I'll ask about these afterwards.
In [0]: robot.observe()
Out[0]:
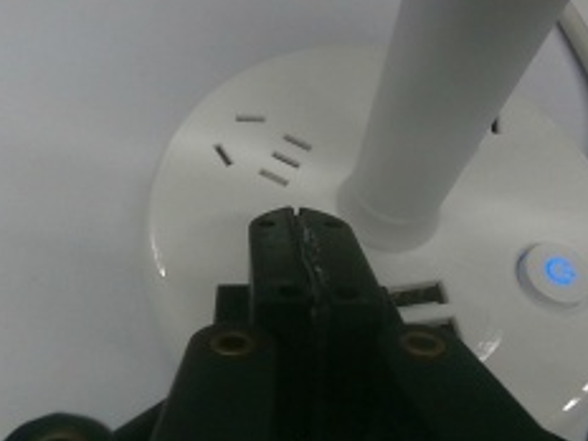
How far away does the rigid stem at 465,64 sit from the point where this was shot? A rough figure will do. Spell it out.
Nine centimetres.

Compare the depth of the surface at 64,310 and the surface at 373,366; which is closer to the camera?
The surface at 373,366.

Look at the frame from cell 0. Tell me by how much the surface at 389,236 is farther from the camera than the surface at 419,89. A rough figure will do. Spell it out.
Three centimetres.

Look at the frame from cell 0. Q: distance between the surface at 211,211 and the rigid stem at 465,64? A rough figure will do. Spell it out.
Seven centimetres.

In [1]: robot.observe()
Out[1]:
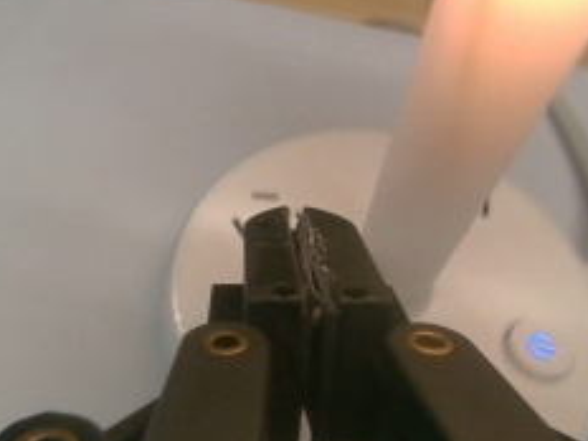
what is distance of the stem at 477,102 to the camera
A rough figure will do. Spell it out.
Nine centimetres.

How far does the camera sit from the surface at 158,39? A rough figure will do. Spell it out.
Twenty-five centimetres.

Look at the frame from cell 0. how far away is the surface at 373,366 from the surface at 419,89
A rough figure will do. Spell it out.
Five centimetres.

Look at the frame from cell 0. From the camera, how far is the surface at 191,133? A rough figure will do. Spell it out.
Fourteen centimetres.

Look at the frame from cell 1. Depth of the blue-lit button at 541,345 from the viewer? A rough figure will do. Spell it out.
Fourteen centimetres.

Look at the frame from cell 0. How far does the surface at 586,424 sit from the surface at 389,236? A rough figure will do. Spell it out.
Seven centimetres.

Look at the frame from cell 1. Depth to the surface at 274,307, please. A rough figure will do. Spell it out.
Eight centimetres.

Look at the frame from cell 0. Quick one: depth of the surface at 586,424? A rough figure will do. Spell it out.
Fourteen centimetres.

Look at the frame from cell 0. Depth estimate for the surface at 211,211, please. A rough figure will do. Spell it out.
Thirteen centimetres.

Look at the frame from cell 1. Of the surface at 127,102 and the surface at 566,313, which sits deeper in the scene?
The surface at 127,102.

